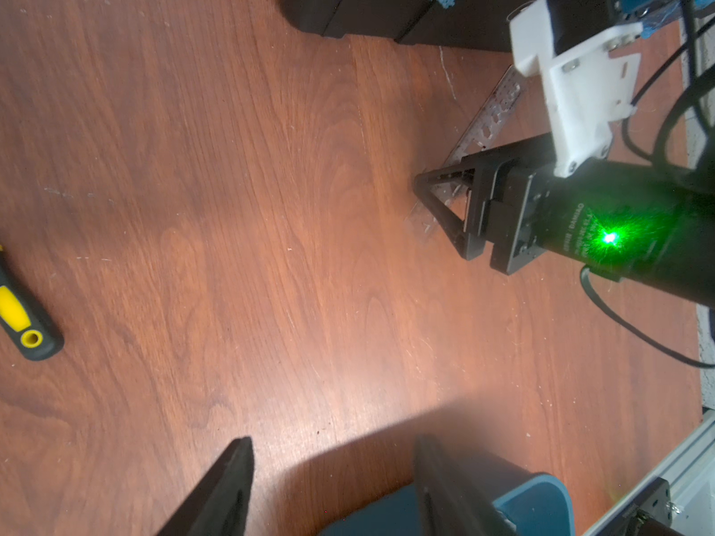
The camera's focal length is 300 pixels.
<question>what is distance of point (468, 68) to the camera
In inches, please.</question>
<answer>approx. 11.8 inches</answer>
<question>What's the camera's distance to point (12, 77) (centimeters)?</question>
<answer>approx. 15.2 centimeters</answer>
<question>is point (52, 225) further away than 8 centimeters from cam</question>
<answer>yes</answer>
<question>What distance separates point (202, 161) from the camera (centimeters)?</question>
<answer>approx. 19.5 centimeters</answer>
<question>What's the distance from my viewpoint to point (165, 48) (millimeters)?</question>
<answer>approx. 185 millimeters</answer>
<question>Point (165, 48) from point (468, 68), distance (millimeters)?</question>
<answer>approx. 261 millimeters</answer>
